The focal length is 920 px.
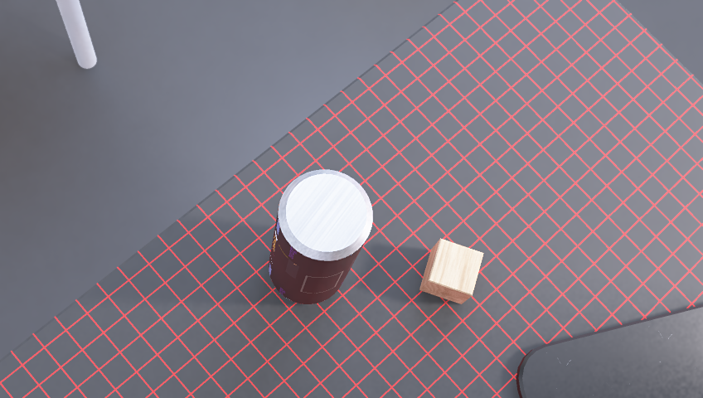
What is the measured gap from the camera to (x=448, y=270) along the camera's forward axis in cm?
61.5

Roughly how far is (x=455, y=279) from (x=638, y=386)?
0.487ft

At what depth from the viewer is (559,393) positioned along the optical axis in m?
0.621

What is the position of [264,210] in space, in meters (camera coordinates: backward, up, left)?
(-0.644, -0.008, 0.061)

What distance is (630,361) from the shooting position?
634 millimetres

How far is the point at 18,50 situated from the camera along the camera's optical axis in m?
1.383

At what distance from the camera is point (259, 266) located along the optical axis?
631 mm

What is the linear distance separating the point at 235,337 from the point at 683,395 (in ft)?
1.012

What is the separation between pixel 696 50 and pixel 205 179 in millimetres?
839

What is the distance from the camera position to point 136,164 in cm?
135.3

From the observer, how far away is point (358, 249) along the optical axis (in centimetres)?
51.0

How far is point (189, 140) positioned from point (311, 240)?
90.6 centimetres

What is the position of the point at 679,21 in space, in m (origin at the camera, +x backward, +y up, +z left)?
(-1.547, 0.299, -0.551)

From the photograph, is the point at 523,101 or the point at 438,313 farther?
the point at 523,101

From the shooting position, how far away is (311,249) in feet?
1.645

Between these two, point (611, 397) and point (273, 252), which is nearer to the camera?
point (273, 252)

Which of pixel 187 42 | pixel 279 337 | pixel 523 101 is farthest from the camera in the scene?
pixel 187 42
